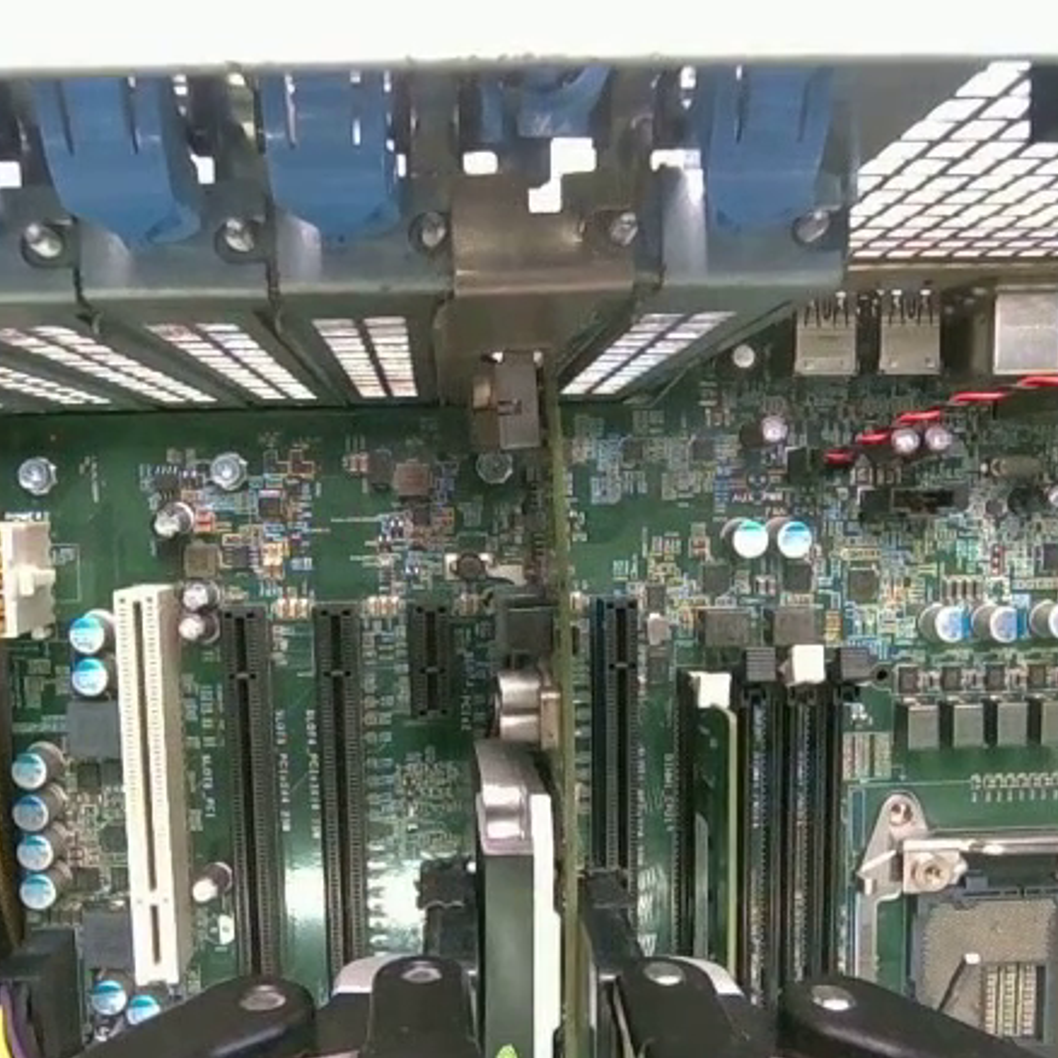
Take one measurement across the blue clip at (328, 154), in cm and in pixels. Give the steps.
Physical span: about 1.2 cm
Opposite edges: (267, 160), (395, 148)
Span in pixels = sqrt((395 - 267)^2 + (160 - 148)^2) = 129 px
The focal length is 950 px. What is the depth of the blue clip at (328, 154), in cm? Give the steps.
Distance = focal length * physical span / span in pixels = 950 * 1.2 / 129 = 8.8 cm
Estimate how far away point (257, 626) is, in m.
0.208
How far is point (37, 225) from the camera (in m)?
0.097
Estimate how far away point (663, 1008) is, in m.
0.097
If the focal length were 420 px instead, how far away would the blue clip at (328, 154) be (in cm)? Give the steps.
Distance = focal length * physical span / span in pixels = 420 * 1.2 / 129 = 3.9 cm
